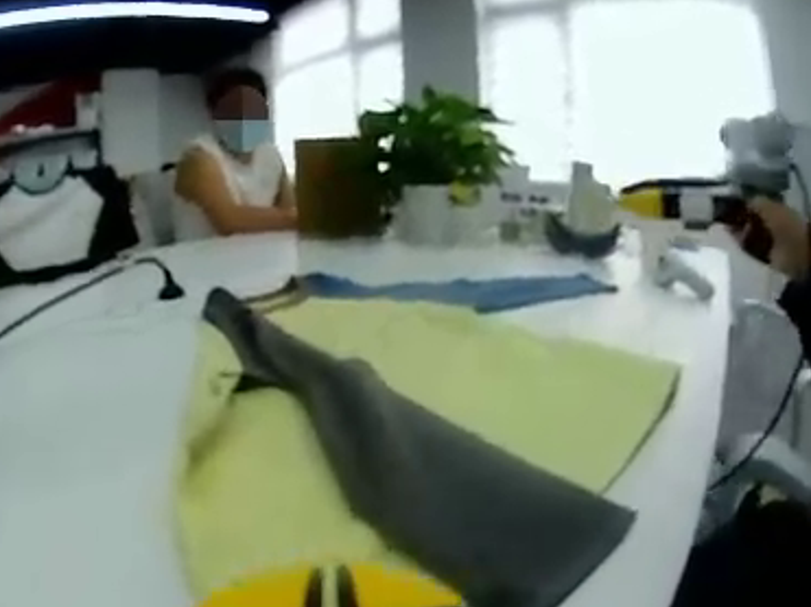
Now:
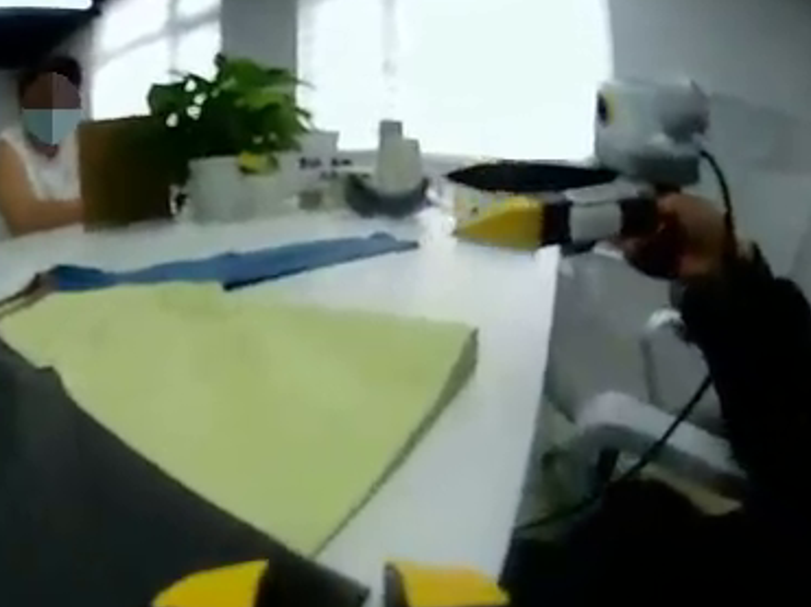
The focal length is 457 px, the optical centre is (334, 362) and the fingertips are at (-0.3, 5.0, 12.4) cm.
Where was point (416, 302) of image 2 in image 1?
[626, 339]
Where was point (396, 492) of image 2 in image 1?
[625, 490]
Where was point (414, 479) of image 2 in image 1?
[637, 481]
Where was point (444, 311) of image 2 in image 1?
[652, 349]
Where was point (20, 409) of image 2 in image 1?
[352, 390]
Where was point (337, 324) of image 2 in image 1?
[579, 351]
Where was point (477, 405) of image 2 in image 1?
[676, 427]
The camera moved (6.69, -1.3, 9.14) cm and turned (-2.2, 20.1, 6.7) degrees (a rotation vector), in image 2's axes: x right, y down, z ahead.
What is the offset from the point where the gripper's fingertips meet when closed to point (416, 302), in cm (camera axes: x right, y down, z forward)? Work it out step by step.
Match in image 1: (626, 339)
Lens distortion: too large to triangulate
Estimated depth ≈ 36.4 cm
Right of the camera ≈ 6.7 cm
Down from the camera ≈ -4.9 cm
Offset = (right, down, depth) − fingertips = (6.7, -4.9, 36.4) − (-0.3, 5.0, 12.4) = (7.0, -9.9, 24.0) cm
Between the fingers? no
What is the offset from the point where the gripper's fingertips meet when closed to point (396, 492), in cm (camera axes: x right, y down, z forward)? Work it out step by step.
Match in image 1: (625, 490)
Lens distortion: too large to triangulate
Estimated depth ≈ 15.9 cm
Right of the camera ≈ 2.3 cm
Down from the camera ≈ 4.7 cm
Offset = (right, down, depth) − fingertips = (2.3, 4.7, 15.9) − (-0.3, 5.0, 12.4) = (2.6, -0.3, 3.5) cm
Between the fingers? no
